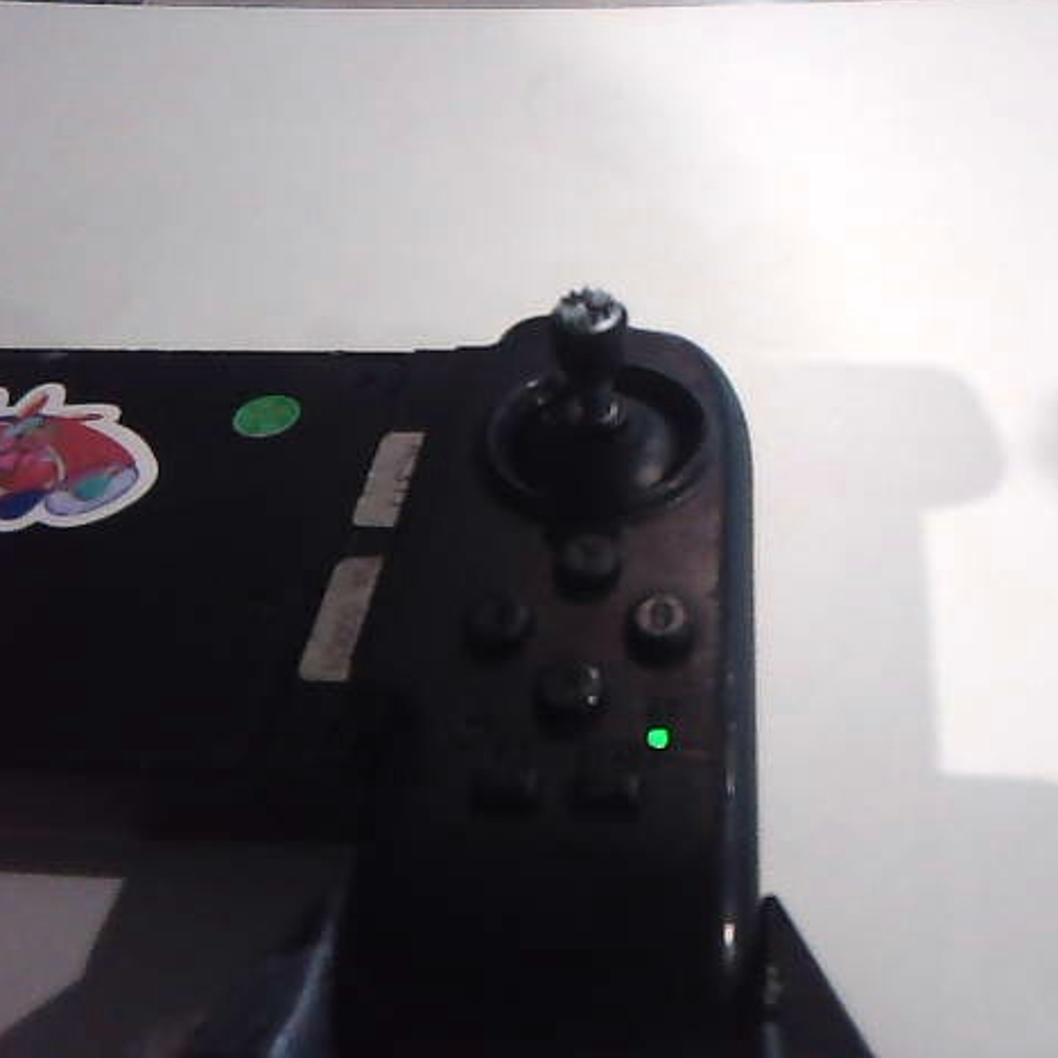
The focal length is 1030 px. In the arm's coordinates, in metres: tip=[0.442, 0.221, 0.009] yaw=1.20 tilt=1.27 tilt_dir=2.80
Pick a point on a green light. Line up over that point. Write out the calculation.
Green light: at (658, 740)
Going straight down, the gripper lands at: (545, 912)
Gap right in the picture: about 0.010 m
Gap up in the picture: about 0.015 m
Picture right, in the arm's axes = (cos(yaw), sin(yaw)) = (cos(1.20), sin(1.20)) = (0.362, 0.932)
Picture up, in the arm's axes = (-sin(yaw), cos(yaw)) = (-0.932, 0.362)
Move = gap right * picture right + gap up * picture up = 0.010 * (0.362, 0.932) + 0.015 * (-0.932, 0.362) = (-0.010, 0.015) m
Target = tip + move = (0.442, 0.221) + (-0.010, 0.015) = (0.432, 0.236) m
Distance to move = sqrt((-0.010)^2 + 0.015^2) = 0.018 m
Lined up before moving (within 0.02 m)? 0.018 < 0.02, so yes
